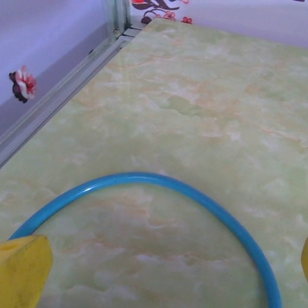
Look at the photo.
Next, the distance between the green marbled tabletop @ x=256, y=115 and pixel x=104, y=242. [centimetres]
Approx. 20 centimetres.
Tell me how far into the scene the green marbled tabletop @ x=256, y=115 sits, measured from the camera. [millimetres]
Approx. 270 millimetres.
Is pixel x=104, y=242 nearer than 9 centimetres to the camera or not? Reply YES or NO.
NO.
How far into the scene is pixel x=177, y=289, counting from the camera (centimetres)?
Approx. 16 centimetres.
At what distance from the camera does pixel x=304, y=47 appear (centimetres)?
Approx. 38 centimetres.
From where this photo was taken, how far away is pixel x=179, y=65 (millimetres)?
Approx. 337 millimetres.
